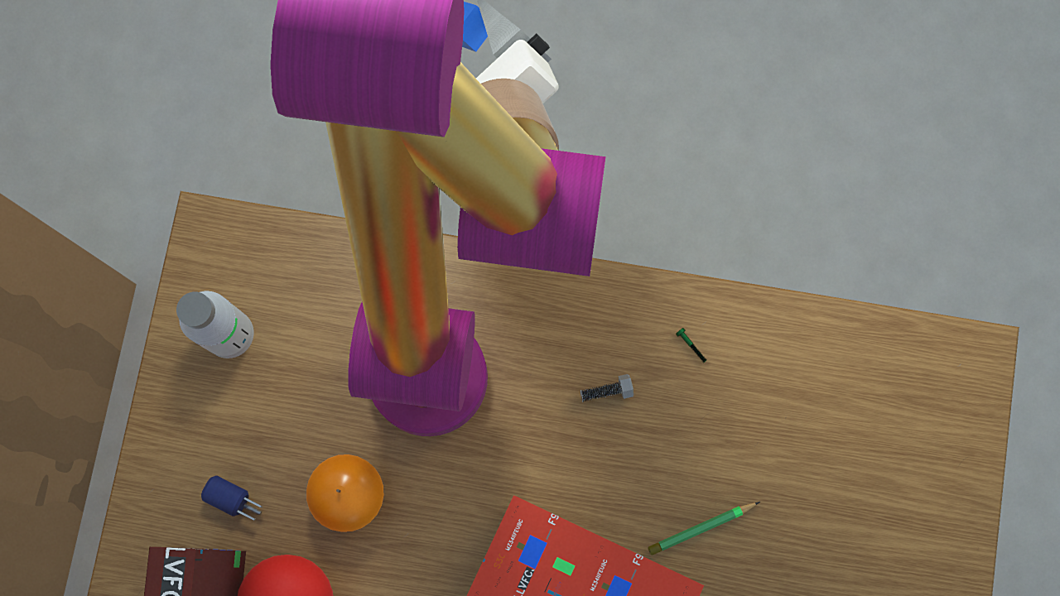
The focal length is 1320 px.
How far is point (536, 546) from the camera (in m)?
1.17
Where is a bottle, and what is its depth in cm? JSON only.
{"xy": [214, 324], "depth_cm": 113.9}
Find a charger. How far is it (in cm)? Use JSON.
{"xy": [228, 497], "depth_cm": 118.6}
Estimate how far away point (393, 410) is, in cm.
119.1
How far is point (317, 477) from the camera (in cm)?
116.0
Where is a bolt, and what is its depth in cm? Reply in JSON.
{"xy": [609, 389], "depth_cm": 121.2}
